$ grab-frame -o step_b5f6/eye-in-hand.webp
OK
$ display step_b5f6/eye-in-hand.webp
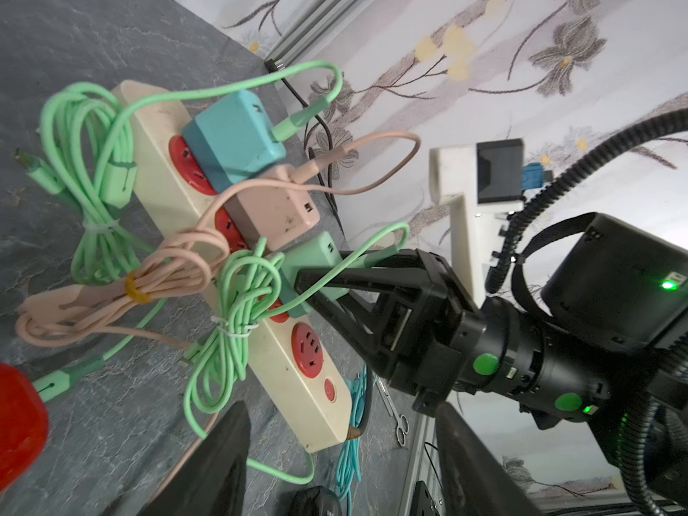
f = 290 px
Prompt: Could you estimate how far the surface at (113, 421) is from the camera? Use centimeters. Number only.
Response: 17

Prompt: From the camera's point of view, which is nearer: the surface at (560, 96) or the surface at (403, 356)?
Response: surface at (403, 356)

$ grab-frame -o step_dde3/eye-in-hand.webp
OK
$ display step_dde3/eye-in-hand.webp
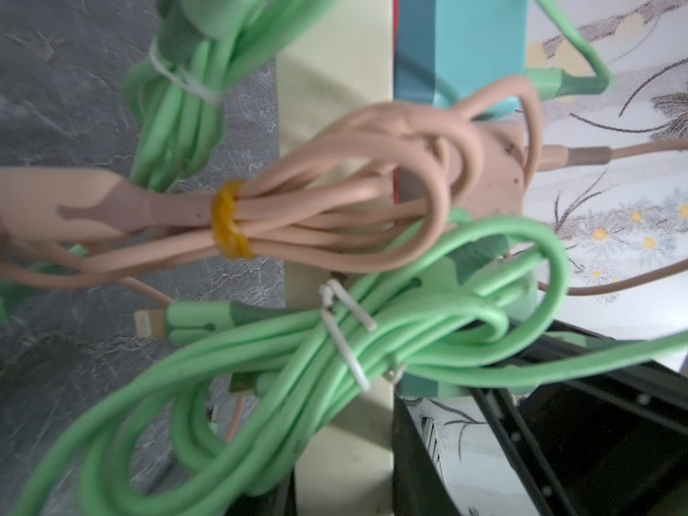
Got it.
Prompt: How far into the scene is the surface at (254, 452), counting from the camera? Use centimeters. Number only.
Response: 6

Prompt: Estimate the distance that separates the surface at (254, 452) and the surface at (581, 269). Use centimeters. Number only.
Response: 56

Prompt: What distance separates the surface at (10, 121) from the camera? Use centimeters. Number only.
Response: 10

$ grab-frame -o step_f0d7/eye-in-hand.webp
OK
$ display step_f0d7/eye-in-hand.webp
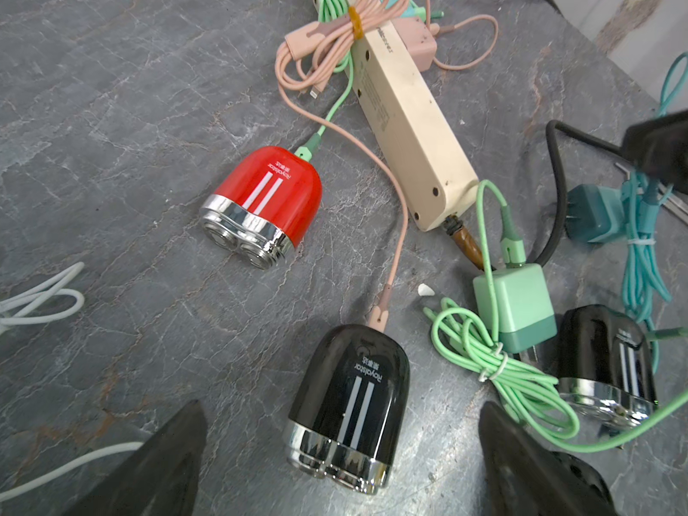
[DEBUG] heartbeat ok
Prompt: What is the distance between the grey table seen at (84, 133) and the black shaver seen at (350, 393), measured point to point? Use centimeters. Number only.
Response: 22

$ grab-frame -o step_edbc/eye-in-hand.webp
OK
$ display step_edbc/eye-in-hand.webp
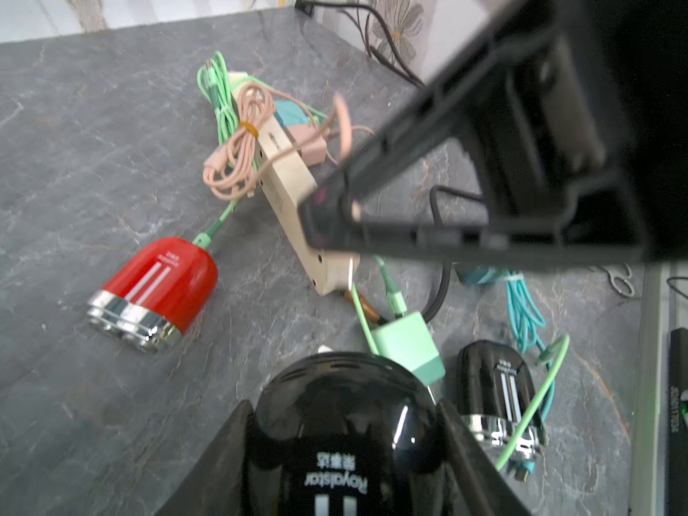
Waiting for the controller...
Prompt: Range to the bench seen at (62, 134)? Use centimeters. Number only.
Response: 27

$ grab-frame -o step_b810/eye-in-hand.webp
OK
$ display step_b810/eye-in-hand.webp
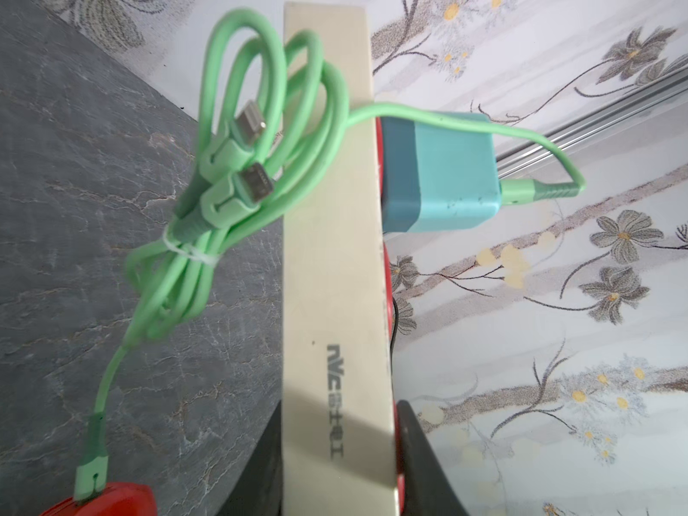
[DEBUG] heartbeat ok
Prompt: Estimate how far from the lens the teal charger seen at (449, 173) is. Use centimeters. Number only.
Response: 9

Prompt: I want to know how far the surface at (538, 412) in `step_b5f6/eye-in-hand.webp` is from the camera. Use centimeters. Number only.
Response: 19

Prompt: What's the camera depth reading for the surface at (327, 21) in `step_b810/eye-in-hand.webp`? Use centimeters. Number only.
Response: 9

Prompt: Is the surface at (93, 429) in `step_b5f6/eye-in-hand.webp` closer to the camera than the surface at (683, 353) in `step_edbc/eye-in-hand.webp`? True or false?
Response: true

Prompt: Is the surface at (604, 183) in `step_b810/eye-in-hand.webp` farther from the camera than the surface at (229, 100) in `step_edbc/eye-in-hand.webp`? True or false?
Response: true

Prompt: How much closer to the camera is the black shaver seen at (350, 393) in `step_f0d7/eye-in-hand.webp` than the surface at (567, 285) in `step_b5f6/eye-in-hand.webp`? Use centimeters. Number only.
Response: 3

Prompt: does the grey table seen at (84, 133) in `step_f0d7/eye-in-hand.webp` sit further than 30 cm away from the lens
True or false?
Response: false

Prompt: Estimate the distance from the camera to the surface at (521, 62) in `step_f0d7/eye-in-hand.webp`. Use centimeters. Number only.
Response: 32

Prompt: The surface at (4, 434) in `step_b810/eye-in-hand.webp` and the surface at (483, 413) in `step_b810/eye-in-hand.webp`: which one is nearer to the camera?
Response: surface at (4, 434) in `step_b810/eye-in-hand.webp`

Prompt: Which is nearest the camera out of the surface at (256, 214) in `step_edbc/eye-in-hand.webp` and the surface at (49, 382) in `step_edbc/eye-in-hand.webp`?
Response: surface at (49, 382) in `step_edbc/eye-in-hand.webp`

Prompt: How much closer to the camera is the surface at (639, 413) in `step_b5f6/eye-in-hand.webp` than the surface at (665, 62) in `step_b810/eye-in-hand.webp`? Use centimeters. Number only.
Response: 36

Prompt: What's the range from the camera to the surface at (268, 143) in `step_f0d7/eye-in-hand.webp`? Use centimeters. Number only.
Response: 21

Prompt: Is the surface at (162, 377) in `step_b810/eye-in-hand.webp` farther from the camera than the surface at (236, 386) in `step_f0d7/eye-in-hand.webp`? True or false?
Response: true

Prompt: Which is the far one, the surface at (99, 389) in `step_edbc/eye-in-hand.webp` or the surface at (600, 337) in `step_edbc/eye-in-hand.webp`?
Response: surface at (600, 337) in `step_edbc/eye-in-hand.webp`

